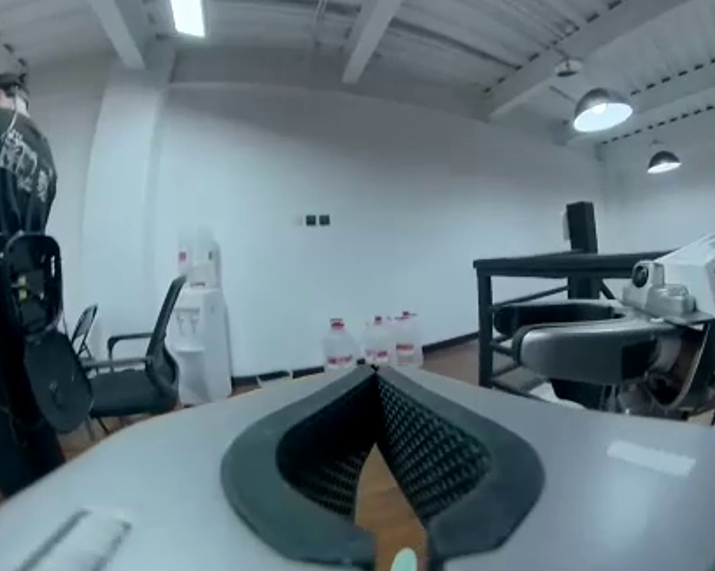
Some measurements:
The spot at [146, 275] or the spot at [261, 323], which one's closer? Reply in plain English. Looking at the spot at [261, 323] and the spot at [146, 275], what sits nearer the lens is the spot at [146, 275].
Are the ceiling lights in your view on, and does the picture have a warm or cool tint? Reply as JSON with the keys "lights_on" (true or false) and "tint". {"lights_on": true, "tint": "cool"}
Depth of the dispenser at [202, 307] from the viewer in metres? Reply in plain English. In camera coordinates, the dispenser at [202, 307] has a depth of 1.60 m.
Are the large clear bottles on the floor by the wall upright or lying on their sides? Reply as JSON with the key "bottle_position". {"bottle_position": "upright"}
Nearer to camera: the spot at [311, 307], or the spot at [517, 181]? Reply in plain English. Between the spot at [311, 307] and the spot at [517, 181], the one more in the foreground is the spot at [311, 307].
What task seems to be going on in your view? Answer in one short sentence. No clear task is under way; the gripper is over a grey table and isn't visibly handling anything.
